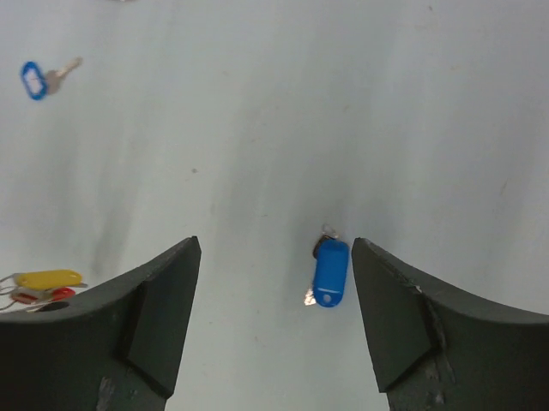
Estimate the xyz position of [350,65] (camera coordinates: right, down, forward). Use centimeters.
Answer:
(5.5, -10.9, 25.7)

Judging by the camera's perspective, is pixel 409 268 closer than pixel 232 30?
Yes

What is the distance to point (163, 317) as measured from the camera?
10.4 centimetres

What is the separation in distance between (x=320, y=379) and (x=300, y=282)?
0.07 metres

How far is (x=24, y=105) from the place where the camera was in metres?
0.35

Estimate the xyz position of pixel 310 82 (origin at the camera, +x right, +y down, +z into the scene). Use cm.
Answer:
(2.6, -9.9, 26.5)

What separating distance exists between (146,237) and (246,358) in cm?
13.3

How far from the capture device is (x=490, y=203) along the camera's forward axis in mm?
221

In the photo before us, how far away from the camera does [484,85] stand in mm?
228

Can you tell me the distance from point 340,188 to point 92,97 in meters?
0.26

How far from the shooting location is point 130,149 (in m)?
0.31

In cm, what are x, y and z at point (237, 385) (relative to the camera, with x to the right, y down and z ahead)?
(-3.2, 13.9, 25.9)

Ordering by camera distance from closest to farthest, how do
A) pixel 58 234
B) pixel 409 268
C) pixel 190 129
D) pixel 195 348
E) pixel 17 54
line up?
1. pixel 409 268
2. pixel 195 348
3. pixel 190 129
4. pixel 58 234
5. pixel 17 54

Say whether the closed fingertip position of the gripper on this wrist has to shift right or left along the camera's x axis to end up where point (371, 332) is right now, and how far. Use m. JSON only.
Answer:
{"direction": "right", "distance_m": 0.036}

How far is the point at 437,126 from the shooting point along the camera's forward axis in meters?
0.23

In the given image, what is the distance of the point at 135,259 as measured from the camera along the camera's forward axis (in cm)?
29.5

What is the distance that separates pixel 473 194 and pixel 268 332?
0.18 metres

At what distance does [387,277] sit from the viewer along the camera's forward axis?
0.342ft

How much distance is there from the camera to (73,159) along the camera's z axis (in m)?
0.33

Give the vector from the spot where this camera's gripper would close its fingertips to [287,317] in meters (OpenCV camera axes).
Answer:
(0.008, 0.066, 0.103)

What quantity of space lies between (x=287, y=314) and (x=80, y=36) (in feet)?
1.12

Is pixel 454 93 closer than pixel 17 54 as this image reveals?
Yes

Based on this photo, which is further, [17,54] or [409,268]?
[17,54]

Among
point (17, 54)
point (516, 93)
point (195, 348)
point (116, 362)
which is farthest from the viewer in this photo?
point (17, 54)

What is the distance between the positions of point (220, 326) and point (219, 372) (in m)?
0.04

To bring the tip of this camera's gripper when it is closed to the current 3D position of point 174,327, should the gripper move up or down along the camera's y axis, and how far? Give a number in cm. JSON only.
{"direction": "down", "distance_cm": 2.5}

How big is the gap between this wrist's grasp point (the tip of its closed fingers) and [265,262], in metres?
0.12
